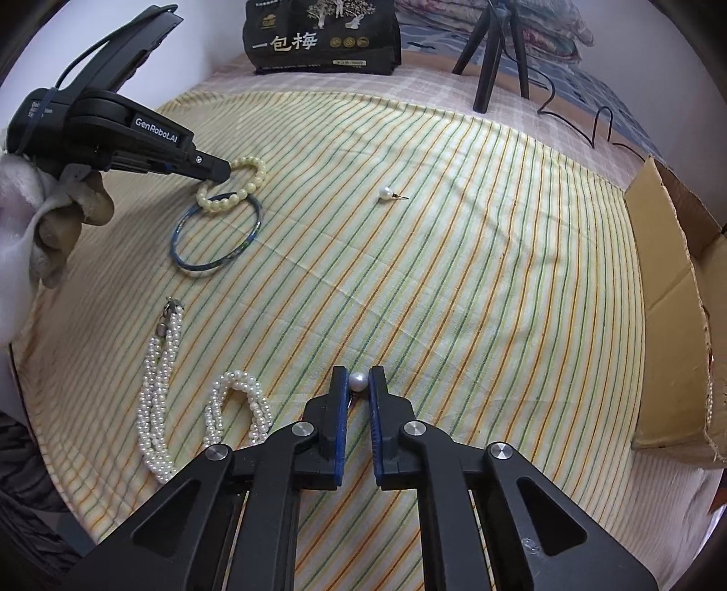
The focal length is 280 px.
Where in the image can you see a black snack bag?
(317,41)

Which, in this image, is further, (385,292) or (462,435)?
(385,292)

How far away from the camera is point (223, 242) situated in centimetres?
16.3

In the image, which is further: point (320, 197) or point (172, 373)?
point (320, 197)

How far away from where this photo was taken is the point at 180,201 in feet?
0.607

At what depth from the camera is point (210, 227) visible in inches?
6.68

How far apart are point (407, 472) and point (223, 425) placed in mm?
95

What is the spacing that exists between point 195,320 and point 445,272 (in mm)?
143

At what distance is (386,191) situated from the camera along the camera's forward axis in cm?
16.6

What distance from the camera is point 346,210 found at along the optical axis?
16.6 centimetres

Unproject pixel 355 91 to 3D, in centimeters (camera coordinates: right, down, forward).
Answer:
(-0.3, -23.7, 25.0)

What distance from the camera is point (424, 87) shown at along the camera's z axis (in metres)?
0.258

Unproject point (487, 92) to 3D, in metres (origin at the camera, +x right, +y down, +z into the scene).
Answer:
(0.148, -0.240, 0.228)

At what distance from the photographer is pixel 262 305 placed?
0.466ft

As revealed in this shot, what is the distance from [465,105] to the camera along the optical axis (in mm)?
239

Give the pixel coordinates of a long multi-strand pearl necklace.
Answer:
(156, 390)

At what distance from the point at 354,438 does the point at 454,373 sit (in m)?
0.054

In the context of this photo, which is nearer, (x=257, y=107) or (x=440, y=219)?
(x=440, y=219)

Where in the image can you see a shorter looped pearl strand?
(236, 404)

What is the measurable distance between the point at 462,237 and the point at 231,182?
0.174 m

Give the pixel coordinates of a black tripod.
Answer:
(495,49)

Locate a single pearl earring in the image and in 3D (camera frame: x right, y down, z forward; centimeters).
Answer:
(358, 381), at (0.0, 3.4, 11.9)

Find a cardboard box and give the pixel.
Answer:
(672,291)
